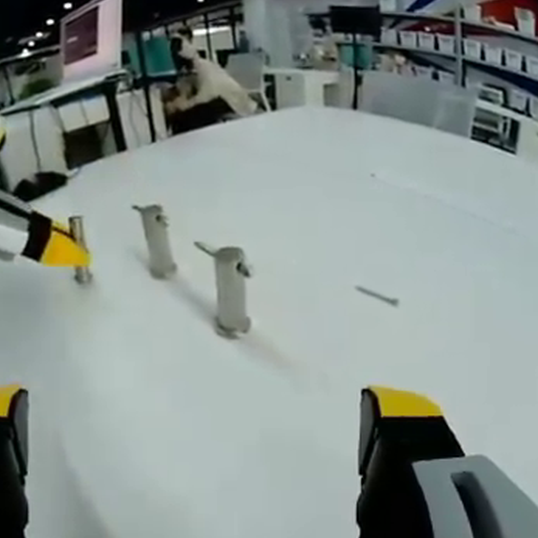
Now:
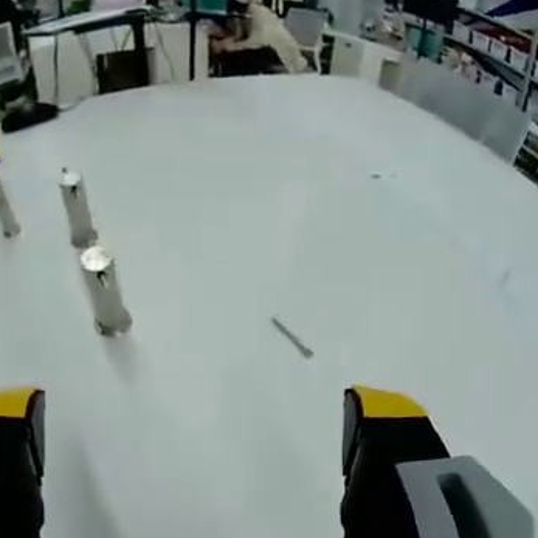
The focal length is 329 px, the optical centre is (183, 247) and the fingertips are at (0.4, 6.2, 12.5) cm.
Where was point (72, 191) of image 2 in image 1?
[156, 219]
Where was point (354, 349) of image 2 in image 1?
[423, 292]
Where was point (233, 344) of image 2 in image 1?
[339, 313]
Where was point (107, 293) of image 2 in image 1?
[238, 288]
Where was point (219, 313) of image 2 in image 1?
[315, 295]
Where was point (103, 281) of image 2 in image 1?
[243, 272]
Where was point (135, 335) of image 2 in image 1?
[262, 332]
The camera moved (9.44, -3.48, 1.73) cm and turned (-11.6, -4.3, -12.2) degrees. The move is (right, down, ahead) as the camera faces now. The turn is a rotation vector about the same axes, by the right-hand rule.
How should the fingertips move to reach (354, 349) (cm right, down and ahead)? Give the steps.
Same point in image 1: (423, 292)
Lens distortion: too large to triangulate
Depth ≈ 20.2 cm
Right of the camera ≈ 12.0 cm
Down from the camera ≈ 7.2 cm
From the fingertips = (right, down, depth) - fingertips = (12.0, 7.2, 20.2) - (0.4, 6.2, 12.5) = (11.6, 1.0, 7.7) cm
If I closed now, would that point be between the fingertips? no
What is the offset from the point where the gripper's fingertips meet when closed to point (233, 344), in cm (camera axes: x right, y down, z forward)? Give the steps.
Same point in image 1: (339, 313)
Lens distortion: too large to triangulate
Depth ≈ 21.0 cm
Right of the camera ≈ 3.3 cm
Down from the camera ≈ 6.5 cm
From the fingertips = (right, down, depth) - fingertips = (3.3, 6.5, 21.0) - (0.4, 6.2, 12.5) = (2.9, 0.3, 8.5) cm
If I closed now, would that point be between the fingertips? no
